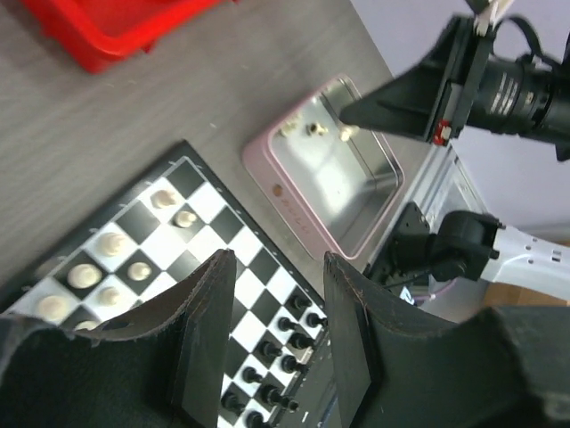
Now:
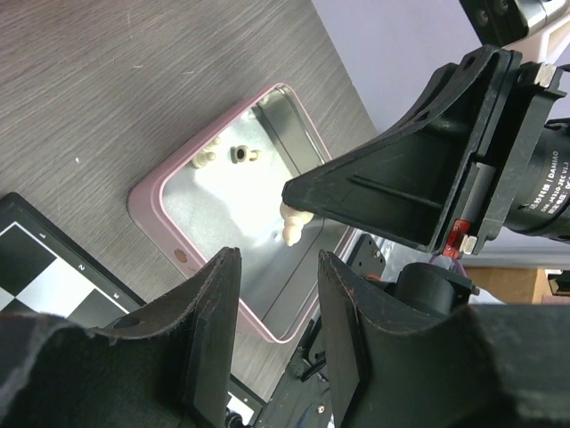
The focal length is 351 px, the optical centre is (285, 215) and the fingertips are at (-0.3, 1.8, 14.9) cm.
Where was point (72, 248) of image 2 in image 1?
[214, 177]
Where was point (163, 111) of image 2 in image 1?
[261, 97]
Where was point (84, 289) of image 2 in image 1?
[220, 205]
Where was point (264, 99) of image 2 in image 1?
[329, 89]
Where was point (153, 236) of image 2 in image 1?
[257, 178]
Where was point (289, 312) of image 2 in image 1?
[353, 242]
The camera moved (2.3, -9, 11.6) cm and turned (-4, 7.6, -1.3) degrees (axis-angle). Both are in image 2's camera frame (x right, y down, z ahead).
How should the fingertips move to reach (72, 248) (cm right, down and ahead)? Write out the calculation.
In image 1: (214, 177)
Lens distortion: small
With the camera's turn undone = (214, 177) rotated by (4, -7.6, 1.3) degrees = (164, 148)
Disparity in y = 148 - 248 = -100 px
Pixels from centre = 148 - 215 = -67 px
Depth = (focal length * move down - pixels from centre * move ahead) / disparity = (351 * (-9) - (-67) * 11.6) / (-100) = (-3159 - (-777.2)) / (-100) = -2381.8 / (-100) = 23.8 cm
Right of the camera: about -14.6 cm
Down from the camera: about 2.2 cm
From the fingertips = (right, down, depth) - fingertips = (-14.6, 2.2, 23.8) - (-0.3, 1.8, 14.9) = (-14.3, 0.4, 8.9) cm
Between the fingers? no
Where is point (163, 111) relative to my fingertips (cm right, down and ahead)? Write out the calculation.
In image 1: (261, 97)
Lens distortion: small
With the camera's turn undone = (261, 97) rotated by (4, -7.6, 1.3) degrees = (215, 65)
Disparity in x = 215 - 163 = 52 px
Pixels from centre = 215 - 285 = -70 px
Depth = (focal length * move right - pixels from centre * move ahead) / disparity = (351 * 2.3 - (-70) * 11.6) / 52 = (807.3 - (-812)) / 52 = 1619.3 / 52 = 31.1 cm
Right of the camera: about -11.0 cm
Down from the camera: about -9.4 cm
From the fingertips = (right, down, depth) - fingertips = (-11.0, -9.4, 31.1) - (-0.3, 1.8, 14.9) = (-10.7, -11.2, 16.2) cm
Between the fingers? no
